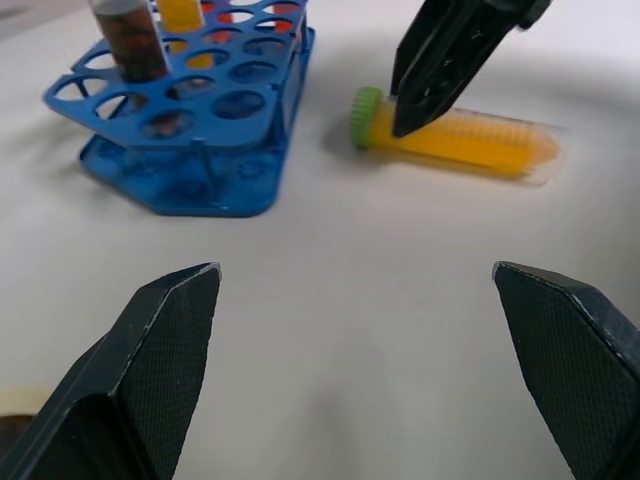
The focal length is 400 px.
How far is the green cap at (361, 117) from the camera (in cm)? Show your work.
Real span ~ 3.4 cm
Endpoints: (354, 144), (371, 87)
Span in pixels = sqrt((371 - 354)**2 + (144 - 87)**2) = 59 px
Distance = focal length * real span / span in pixels = 400 * 3.4 / 59 = 23.1 cm
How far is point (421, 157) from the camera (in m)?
0.236
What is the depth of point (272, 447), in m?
0.130
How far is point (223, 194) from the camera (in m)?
0.219
